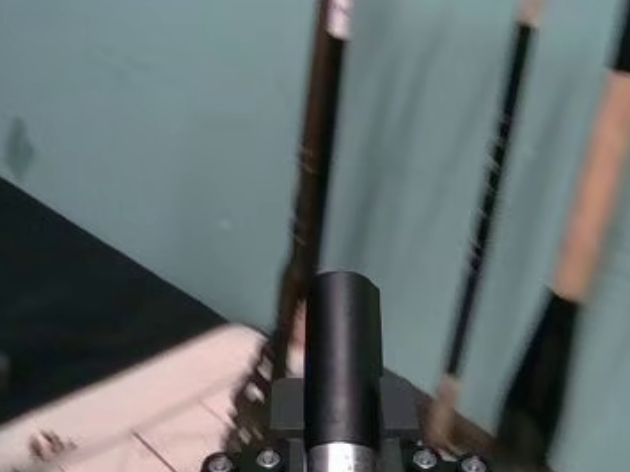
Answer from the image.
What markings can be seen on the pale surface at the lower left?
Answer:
It has thin dark lines running across it and a reddish-brown mark near the left side.
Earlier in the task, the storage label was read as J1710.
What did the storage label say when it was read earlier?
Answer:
The storage label said J1710.
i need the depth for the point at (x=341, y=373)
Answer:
It's 16.1 cm away.
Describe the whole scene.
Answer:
Several long, thin objects lean or stand in front of a muted blue-green wall, and the picture is rather blurry. A black cylinder with a silver base sticks up at the bottom centre, with screws on either side. A pale surface and a large black area fill the lower left.
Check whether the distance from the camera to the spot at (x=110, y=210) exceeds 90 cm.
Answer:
no
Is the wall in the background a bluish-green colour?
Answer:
Yes, the wall is a muted bluish green.
